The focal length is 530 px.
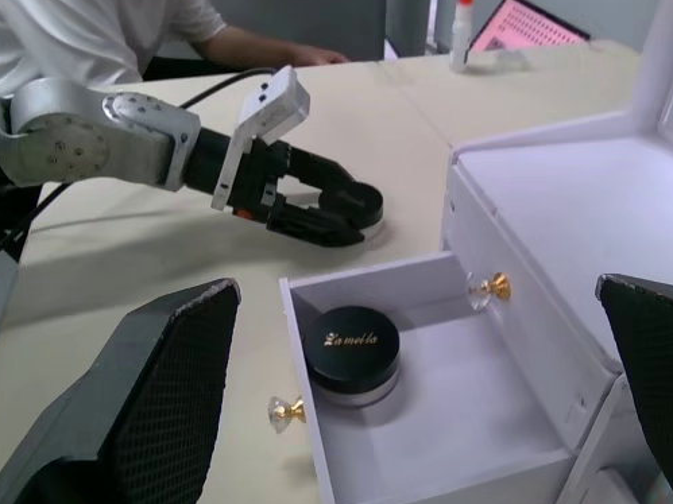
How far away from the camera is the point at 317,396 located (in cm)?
29.2

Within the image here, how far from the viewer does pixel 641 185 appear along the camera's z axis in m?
0.256

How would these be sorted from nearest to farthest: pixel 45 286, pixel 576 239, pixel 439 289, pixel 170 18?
pixel 576 239 → pixel 439 289 → pixel 45 286 → pixel 170 18

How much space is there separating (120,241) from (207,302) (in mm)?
369

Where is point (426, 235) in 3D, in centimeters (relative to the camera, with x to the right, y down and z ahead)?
(7.4, -1.4, 42.7)

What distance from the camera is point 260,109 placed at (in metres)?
0.355

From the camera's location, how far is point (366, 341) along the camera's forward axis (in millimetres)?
283

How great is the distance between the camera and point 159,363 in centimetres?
6.8

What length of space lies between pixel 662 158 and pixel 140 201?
395mm

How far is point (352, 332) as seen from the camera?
0.289 meters

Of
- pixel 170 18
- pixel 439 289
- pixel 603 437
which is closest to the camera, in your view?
pixel 603 437

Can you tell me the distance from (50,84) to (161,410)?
345 mm

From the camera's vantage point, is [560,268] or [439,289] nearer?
[560,268]

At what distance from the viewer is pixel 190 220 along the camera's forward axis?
1.457 feet

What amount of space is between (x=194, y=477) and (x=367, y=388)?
0.199 m

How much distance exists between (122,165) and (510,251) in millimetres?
270

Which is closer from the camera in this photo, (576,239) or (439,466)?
(576,239)

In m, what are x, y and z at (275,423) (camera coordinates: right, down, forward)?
(-0.029, 0.083, 0.260)

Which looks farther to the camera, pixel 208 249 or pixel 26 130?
pixel 208 249

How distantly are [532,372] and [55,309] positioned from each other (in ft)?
1.016

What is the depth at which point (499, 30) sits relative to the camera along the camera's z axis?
125.6cm

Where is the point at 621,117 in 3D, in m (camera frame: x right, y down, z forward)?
(0.165, -0.078, 0.295)

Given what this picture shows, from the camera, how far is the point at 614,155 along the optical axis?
28.0 centimetres
